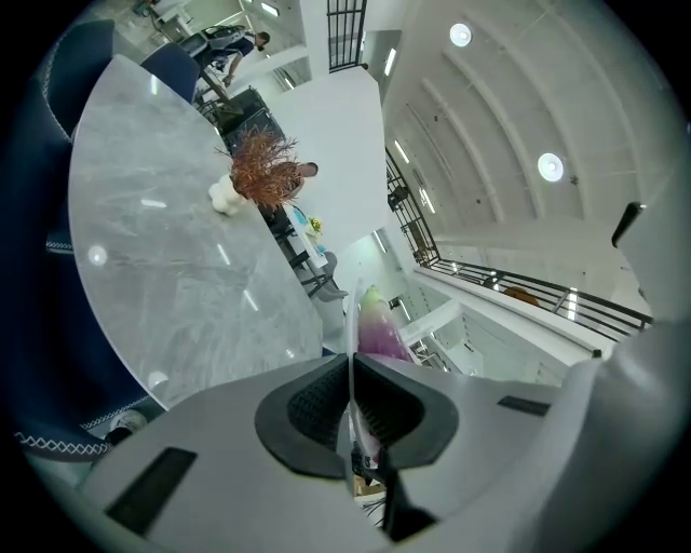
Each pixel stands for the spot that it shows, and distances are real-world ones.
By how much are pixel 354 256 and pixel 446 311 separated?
12.852 feet

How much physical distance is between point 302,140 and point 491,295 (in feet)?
14.93

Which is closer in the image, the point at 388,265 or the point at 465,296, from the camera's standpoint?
the point at 465,296

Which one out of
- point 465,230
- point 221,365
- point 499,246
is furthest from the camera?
point 465,230

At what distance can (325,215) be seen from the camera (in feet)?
10.31

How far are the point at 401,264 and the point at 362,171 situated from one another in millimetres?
2990

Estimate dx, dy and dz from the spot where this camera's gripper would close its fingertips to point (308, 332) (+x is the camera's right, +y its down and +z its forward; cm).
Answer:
(-15.5, 15.5, 45.8)

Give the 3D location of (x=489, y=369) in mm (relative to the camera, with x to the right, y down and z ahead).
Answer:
(3188, 2144, 2683)

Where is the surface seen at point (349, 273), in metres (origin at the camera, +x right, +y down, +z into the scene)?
(0.031, -0.056, 6.119)

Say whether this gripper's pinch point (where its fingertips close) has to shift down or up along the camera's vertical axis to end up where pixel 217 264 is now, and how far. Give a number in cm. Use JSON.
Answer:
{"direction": "up", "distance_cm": 7.8}

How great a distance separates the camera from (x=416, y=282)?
15.273 feet

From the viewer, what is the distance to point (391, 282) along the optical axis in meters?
6.35

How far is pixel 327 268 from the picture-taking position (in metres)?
2.76

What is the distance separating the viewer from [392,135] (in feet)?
20.07

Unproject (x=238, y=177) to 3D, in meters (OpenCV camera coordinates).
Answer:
(-0.280, -0.248, 0.330)

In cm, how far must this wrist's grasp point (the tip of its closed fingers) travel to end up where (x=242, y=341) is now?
27.6

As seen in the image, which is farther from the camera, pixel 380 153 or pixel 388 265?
pixel 388 265

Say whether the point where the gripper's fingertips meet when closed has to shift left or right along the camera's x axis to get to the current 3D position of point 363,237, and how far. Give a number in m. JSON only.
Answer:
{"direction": "right", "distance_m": 0.301}

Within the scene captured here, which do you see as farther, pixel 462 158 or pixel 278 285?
pixel 462 158

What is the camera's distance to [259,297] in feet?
1.32

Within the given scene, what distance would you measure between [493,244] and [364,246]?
4449 millimetres

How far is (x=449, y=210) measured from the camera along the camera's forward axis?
624.7 cm

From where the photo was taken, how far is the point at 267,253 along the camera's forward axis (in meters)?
0.57

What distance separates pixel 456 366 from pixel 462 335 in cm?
230.2

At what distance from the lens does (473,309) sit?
2281mm

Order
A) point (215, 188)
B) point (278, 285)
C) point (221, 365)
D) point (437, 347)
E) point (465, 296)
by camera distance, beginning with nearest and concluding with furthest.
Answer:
point (221, 365) → point (215, 188) → point (278, 285) → point (437, 347) → point (465, 296)

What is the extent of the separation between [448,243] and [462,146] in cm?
389.7
